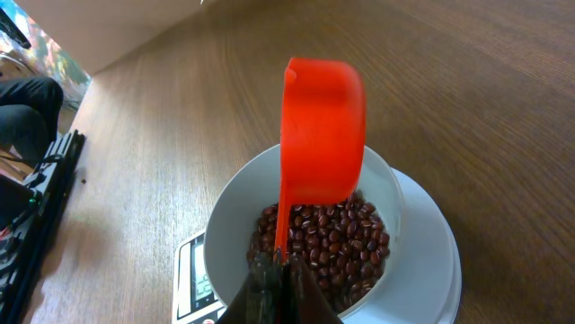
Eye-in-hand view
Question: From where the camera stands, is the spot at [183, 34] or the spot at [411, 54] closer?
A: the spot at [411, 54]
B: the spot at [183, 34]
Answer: A

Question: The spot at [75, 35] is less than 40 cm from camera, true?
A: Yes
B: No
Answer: B

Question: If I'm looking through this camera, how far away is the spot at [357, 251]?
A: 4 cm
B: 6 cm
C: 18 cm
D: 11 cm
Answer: C

